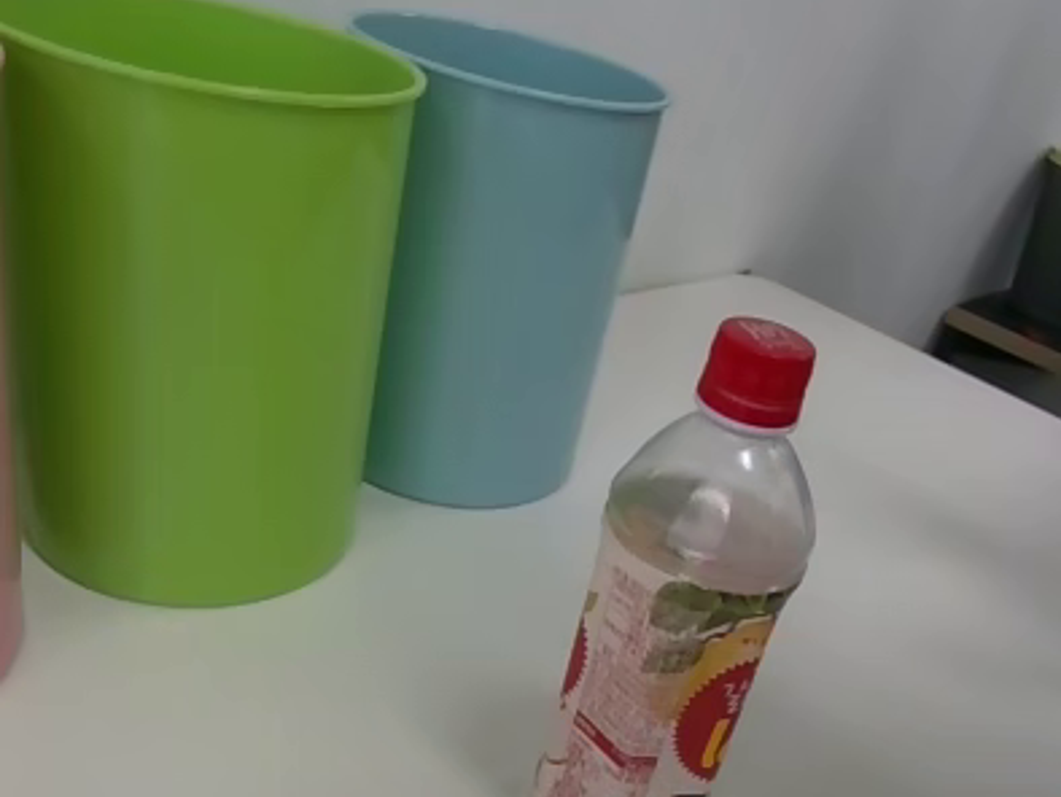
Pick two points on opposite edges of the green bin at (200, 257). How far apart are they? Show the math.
Actual size ≈ 26.4 cm
Edge pixels: (122, 597), (216, 4)
Apparent size = √((216 - 122)² + (597 - 4)²) = 600 px
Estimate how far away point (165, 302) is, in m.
0.384
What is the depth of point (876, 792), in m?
0.466
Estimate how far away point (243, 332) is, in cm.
40.0
